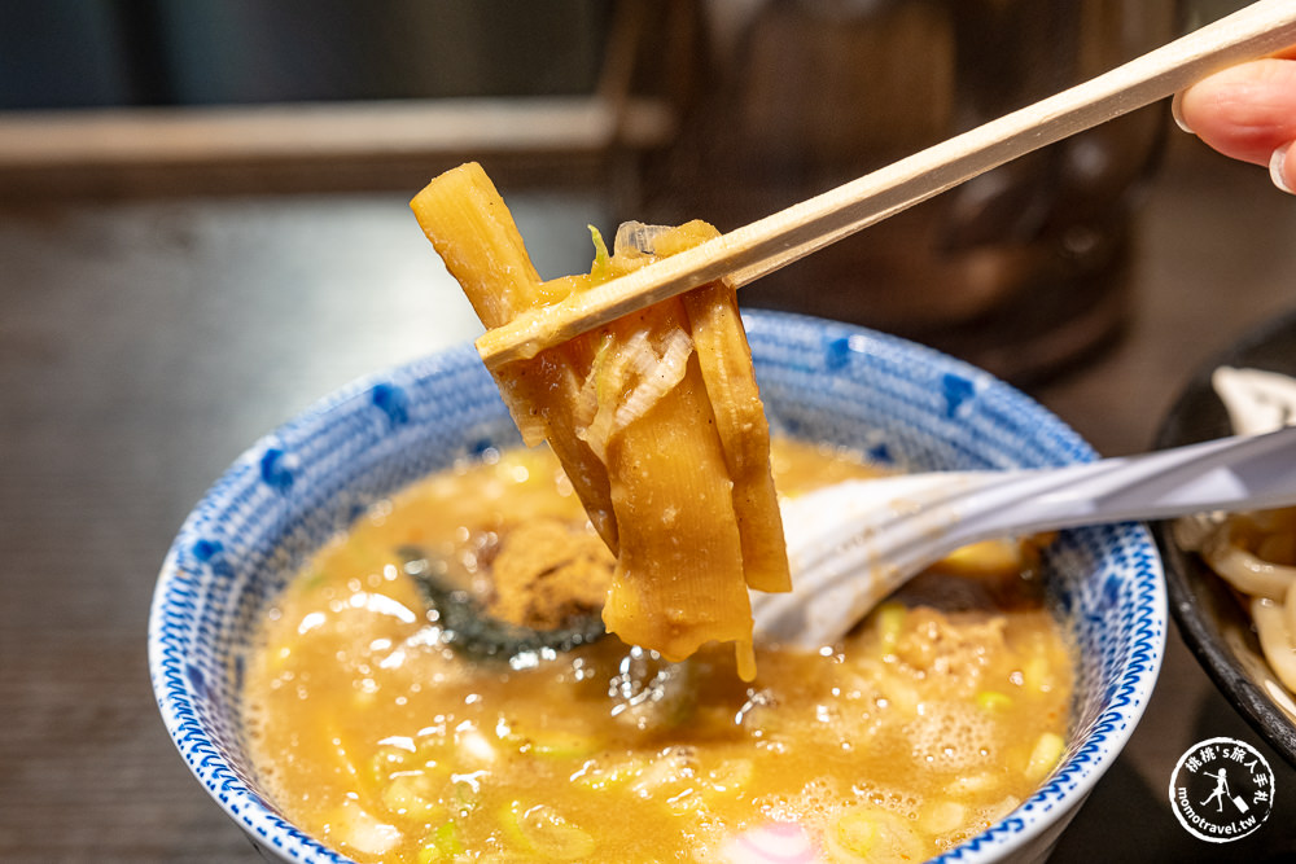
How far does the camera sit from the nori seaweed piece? 26.0 cm
